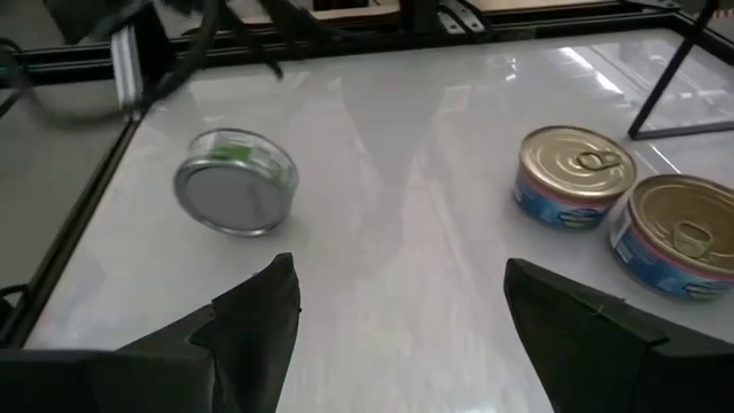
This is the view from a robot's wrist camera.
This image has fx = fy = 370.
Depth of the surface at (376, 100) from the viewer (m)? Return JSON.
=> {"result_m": 0.442}
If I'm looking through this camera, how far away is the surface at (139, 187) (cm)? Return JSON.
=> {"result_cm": 35.8}
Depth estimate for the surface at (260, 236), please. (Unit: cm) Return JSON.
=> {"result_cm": 30.9}
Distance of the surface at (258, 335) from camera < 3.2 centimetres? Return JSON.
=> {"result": false}
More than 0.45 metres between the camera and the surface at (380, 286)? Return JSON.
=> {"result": false}
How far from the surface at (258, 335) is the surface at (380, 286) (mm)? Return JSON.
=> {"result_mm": 202}
